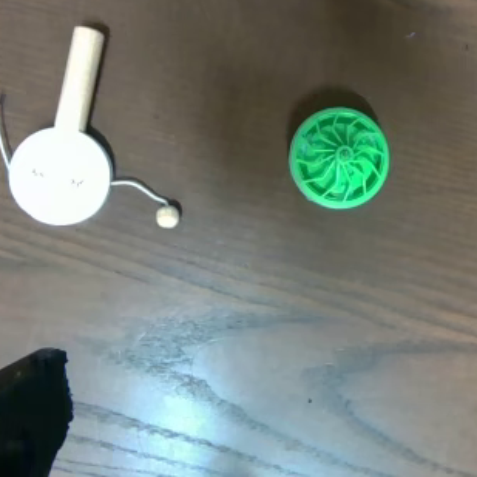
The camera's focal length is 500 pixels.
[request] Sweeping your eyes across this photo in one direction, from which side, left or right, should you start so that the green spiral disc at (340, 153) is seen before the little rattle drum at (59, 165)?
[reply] Right
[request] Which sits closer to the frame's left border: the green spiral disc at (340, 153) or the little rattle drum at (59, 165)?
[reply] The little rattle drum
